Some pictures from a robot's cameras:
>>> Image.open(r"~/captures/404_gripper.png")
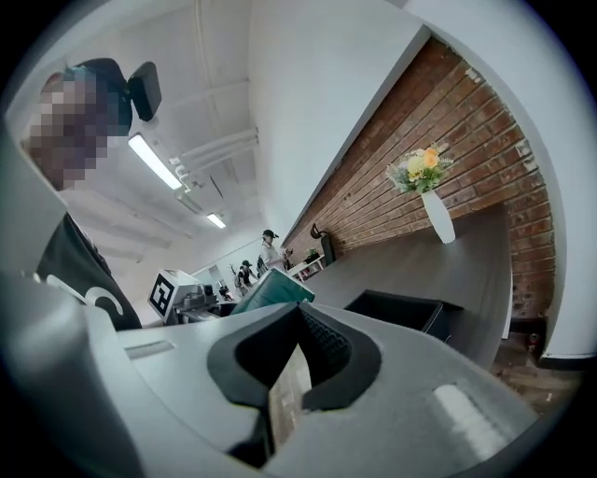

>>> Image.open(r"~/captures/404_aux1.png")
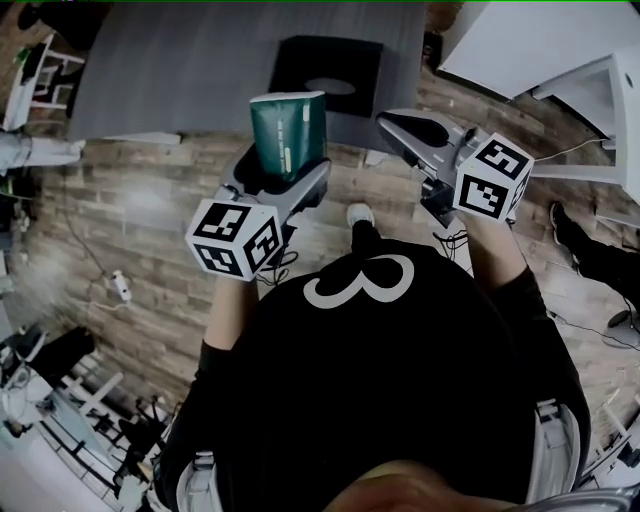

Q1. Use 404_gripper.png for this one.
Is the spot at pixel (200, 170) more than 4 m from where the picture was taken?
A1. no

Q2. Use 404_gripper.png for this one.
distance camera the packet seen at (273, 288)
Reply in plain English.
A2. The packet seen at (273, 288) sits about 0.17 m away.

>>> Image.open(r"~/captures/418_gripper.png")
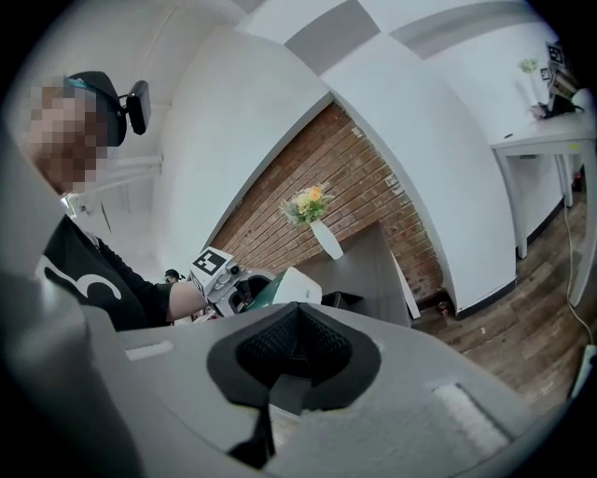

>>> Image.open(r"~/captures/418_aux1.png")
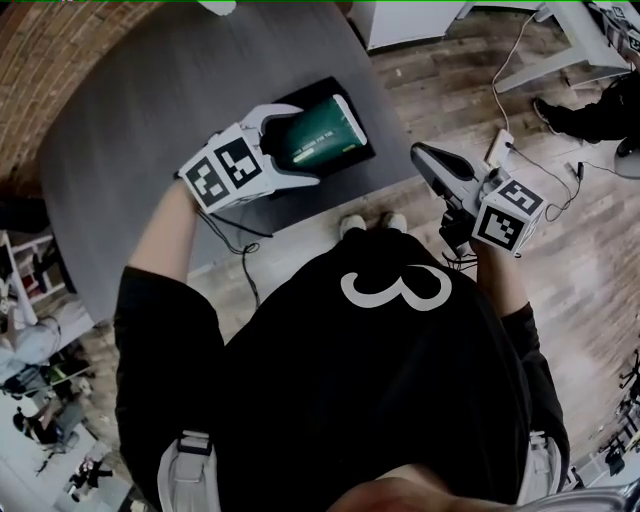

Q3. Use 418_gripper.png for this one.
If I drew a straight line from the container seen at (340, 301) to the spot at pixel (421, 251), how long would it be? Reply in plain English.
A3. About 0.76 m apart.

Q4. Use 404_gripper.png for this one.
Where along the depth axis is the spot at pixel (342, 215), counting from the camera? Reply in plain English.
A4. Its depth is about 1.26 m.

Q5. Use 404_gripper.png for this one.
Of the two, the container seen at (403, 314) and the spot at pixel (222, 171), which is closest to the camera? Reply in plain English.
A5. That would be the container seen at (403, 314).

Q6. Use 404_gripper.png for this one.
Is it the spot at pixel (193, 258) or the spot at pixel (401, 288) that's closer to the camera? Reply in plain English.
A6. Going with the spot at pixel (401, 288).

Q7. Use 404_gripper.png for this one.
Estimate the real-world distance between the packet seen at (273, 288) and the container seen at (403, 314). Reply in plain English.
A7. They're about 0.26 m apart.

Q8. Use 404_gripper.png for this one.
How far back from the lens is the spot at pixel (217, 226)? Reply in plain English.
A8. It's roughly 4.15 m from the lens.

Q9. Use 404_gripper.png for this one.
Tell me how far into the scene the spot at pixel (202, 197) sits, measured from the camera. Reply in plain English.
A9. Depth: 2.44 m.

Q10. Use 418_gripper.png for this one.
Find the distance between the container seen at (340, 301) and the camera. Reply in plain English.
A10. Roughly 0.23 m from the viewpoint.

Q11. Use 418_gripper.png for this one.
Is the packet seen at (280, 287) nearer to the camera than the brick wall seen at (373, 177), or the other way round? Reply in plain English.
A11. That's the packet.

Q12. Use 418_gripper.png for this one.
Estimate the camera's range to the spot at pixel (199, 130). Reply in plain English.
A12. 0.87 m or so.

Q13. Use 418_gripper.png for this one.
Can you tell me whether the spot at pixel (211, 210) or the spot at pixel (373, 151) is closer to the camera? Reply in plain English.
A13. Looks like the spot at pixel (373, 151).

